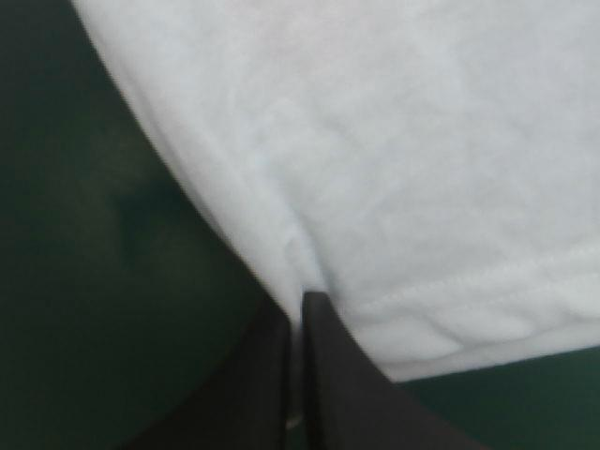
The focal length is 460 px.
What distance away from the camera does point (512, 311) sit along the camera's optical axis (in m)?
0.11

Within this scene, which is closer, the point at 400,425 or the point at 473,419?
the point at 400,425

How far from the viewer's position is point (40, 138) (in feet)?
0.31

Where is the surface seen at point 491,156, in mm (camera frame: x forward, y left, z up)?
(103, -43, 10)

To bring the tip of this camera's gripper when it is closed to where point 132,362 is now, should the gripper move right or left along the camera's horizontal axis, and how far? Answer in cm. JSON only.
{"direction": "left", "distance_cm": 4.3}

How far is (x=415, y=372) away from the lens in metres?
0.12

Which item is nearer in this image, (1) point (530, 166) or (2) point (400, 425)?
(2) point (400, 425)

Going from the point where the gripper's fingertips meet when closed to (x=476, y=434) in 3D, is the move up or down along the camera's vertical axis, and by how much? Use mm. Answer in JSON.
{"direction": "down", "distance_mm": 30}

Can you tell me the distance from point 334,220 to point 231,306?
0.03 metres

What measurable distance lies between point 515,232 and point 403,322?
0.03 meters

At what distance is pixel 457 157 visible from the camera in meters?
0.10

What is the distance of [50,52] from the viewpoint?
9.0cm

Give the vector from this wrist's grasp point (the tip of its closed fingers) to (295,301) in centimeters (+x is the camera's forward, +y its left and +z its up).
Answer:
(-1.2, 0.2, 0.8)

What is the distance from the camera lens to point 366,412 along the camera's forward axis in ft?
0.22

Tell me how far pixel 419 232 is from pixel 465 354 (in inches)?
1.30

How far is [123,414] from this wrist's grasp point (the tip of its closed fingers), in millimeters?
54

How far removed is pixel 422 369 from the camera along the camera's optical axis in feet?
0.38

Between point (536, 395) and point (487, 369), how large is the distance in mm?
16

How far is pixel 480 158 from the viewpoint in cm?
10.4

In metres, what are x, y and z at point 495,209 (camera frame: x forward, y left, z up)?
(0.106, -0.045, -0.002)

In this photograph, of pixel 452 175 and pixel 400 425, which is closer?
pixel 400 425

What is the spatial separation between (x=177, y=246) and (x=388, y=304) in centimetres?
5.2

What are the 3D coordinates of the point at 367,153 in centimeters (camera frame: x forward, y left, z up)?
(10.4, -1.6, 1.1)

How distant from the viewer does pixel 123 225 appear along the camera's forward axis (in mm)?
103

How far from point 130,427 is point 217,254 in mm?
60
